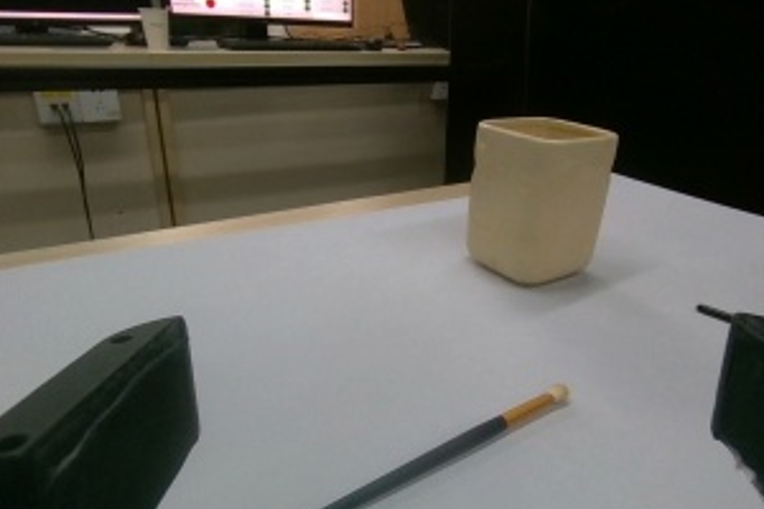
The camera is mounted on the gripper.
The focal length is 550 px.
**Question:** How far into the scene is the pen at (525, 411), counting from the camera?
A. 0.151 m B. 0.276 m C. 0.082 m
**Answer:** B

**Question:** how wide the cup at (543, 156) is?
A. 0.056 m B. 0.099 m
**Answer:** B

